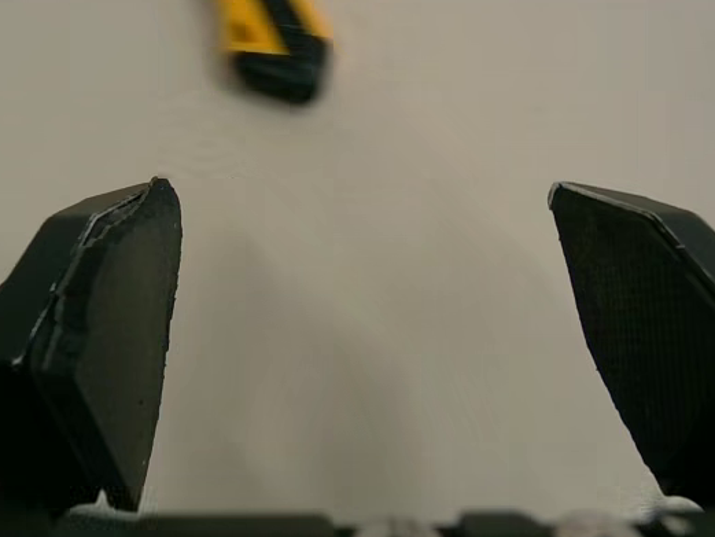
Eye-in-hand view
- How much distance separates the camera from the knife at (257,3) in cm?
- 19.1 cm
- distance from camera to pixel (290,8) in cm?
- 19.1 cm
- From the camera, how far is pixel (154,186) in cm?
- 8.4 cm
